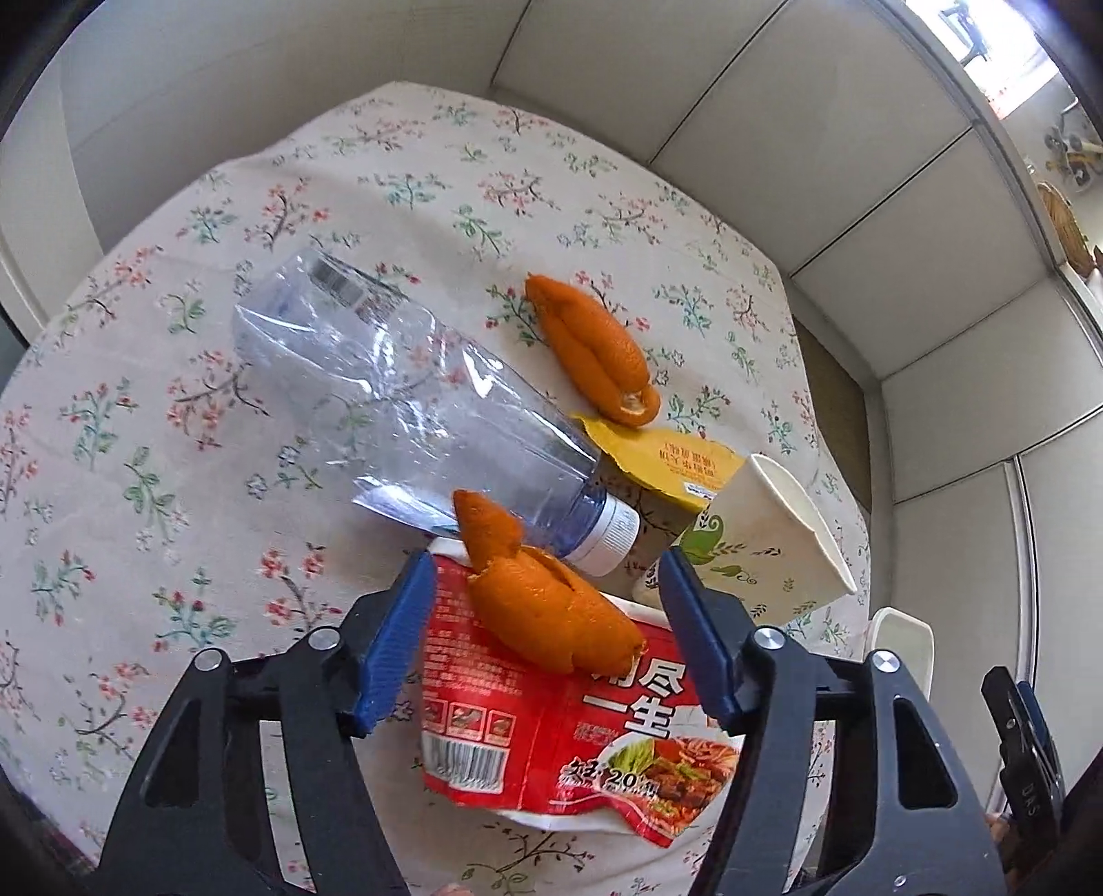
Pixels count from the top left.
1. Estimate the offset from the camera to the orange peel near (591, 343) in m, expressed along x right, y up, z backward.
(0.020, 0.052, -0.201)
